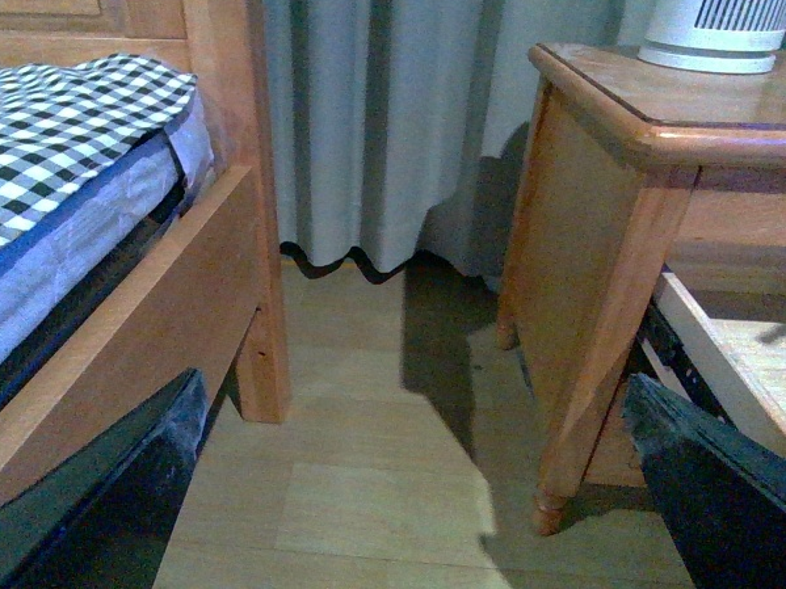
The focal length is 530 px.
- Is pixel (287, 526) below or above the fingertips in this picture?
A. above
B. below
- B. below
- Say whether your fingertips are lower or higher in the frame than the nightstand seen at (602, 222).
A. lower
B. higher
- A. lower
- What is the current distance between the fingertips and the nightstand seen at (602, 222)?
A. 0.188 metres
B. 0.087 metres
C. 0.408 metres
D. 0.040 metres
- C. 0.408 metres
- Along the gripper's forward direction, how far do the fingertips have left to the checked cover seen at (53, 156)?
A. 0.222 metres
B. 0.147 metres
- A. 0.222 metres
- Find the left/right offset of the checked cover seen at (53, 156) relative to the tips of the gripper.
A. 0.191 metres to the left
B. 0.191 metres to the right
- A. 0.191 metres to the left
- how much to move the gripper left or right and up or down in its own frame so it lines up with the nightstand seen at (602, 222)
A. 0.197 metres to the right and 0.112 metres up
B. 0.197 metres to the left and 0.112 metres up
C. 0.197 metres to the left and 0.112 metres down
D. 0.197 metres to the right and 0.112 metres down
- D. 0.197 metres to the right and 0.112 metres down
